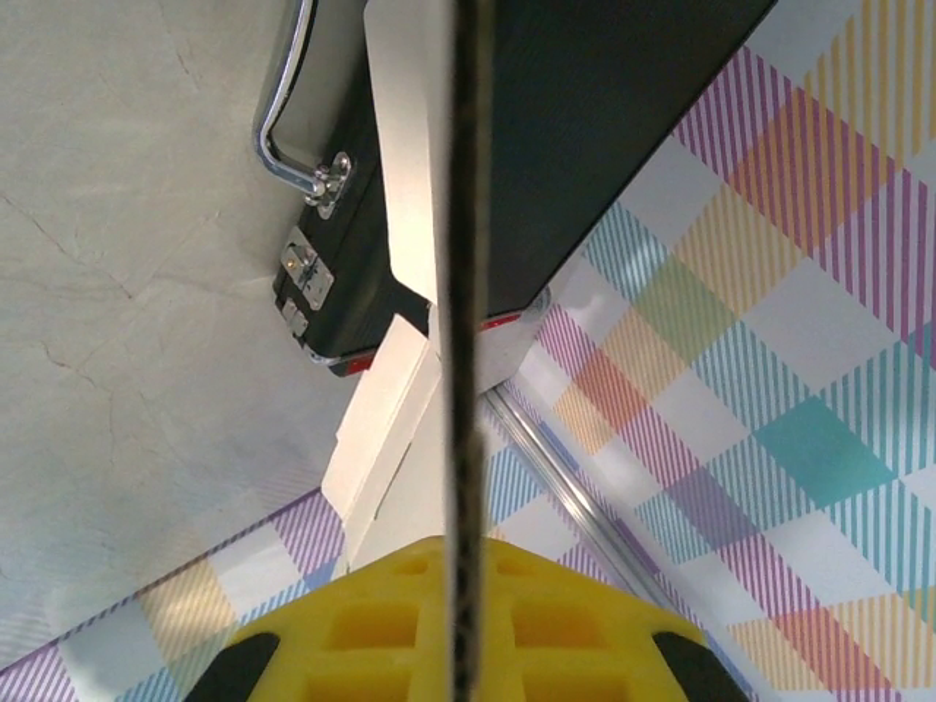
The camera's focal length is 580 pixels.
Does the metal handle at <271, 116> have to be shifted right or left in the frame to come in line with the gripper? right
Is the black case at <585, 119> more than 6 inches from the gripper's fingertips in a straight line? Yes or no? Yes
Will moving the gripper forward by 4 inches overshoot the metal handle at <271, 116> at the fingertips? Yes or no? No
